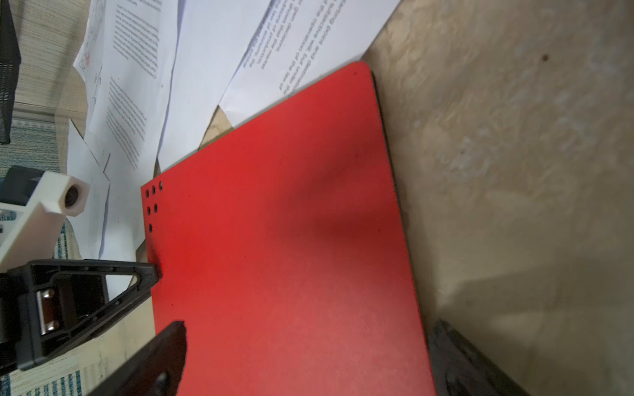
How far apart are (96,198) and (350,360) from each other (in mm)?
471

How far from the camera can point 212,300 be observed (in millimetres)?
186

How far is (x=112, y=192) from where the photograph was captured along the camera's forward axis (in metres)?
0.347

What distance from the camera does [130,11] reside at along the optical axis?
0.279m

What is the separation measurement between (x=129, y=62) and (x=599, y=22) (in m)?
0.388

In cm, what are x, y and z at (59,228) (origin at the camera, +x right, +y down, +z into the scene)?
(-23.6, 2.6, 22.1)

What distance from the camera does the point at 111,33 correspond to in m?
0.324

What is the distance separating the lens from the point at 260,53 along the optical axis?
0.517 ft

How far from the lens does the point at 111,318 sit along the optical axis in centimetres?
21.2

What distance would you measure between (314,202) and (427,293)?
6.4 cm

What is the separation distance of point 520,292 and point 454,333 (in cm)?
2.7

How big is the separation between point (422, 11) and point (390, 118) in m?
0.040

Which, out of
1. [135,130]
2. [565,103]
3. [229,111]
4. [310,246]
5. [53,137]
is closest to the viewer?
[565,103]

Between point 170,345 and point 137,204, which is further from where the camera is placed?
point 137,204

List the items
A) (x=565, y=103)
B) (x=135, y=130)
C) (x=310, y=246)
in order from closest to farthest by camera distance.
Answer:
(x=565, y=103), (x=310, y=246), (x=135, y=130)

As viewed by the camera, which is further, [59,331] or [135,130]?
[135,130]

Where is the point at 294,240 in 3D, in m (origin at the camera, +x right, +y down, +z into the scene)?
(-0.013, 0.022, 0.140)

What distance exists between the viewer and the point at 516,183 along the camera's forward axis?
8.9 cm

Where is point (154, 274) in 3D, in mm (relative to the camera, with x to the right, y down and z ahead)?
(-146, 64, 221)

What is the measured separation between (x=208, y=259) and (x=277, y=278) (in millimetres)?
71

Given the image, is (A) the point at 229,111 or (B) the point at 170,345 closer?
(B) the point at 170,345

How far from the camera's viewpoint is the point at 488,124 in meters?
0.092

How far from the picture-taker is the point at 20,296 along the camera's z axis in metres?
0.167
